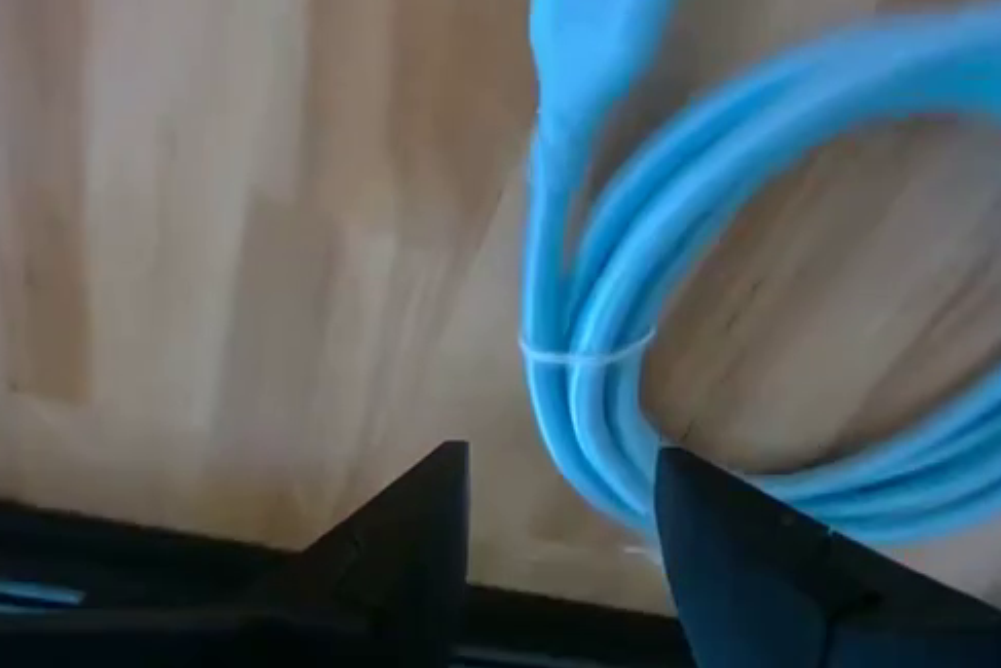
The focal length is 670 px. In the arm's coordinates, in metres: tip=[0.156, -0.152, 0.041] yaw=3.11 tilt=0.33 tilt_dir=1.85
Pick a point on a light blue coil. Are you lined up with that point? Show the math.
Light blue coil: at (997, 62)
Where the gripper would land: (532, 332)
Error right in the picture ≈ 0.075 m
Error up in the picture ≈ 0.054 m
Picture right, in the arm's axes = (cos(yaw), sin(yaw)) = (cos(3.11), sin(3.11)) = (-1.000, 0.032)
Picture up, in the arm's axes = (-sin(yaw), cos(yaw)) = (-0.032, -1.000)
Move = error right × picture right + error up × picture up = 0.075 × (-1.000, 0.032) + 0.054 × (-0.032, -1.000) = (-0.077, -0.052) m
Target = tip + move = (0.156, -0.152) + (-0.077, -0.052) = (0.079, -0.204) m
Length of the move = √((-0.077)² + (-0.052)²) = 0.093 m
Lined up (within 0.02 m)? 0.093 ≥ 0.02, so no
